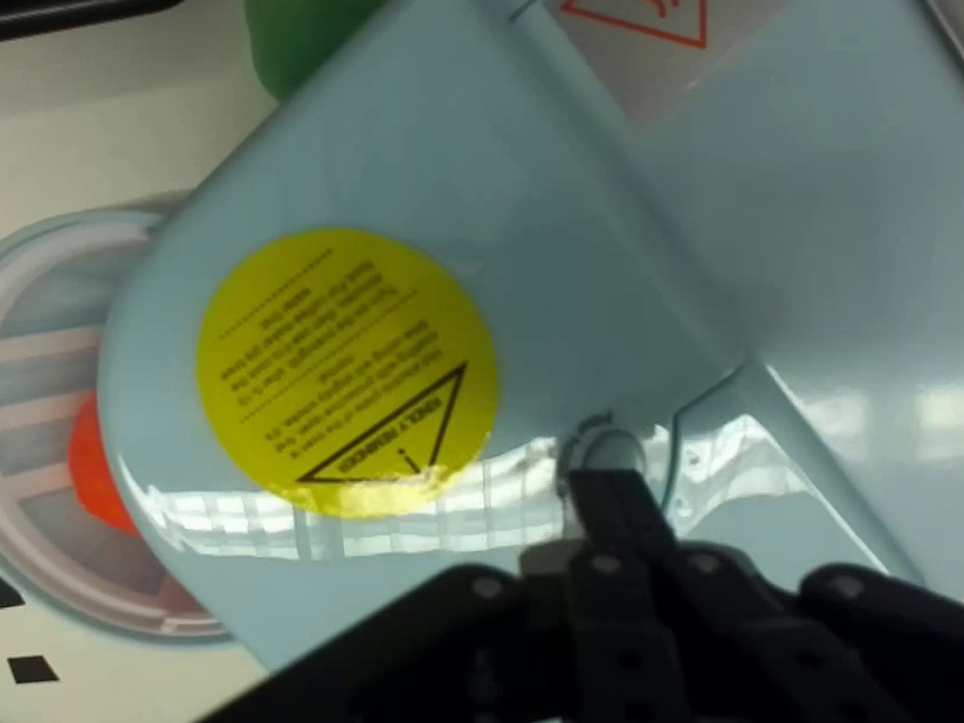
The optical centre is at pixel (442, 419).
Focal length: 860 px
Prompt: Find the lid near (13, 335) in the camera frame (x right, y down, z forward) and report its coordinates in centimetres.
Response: (-10.5, -2.0, 21.2)

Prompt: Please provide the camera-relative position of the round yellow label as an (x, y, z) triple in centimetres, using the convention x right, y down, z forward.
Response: (-1.9, -1.4, 17.8)

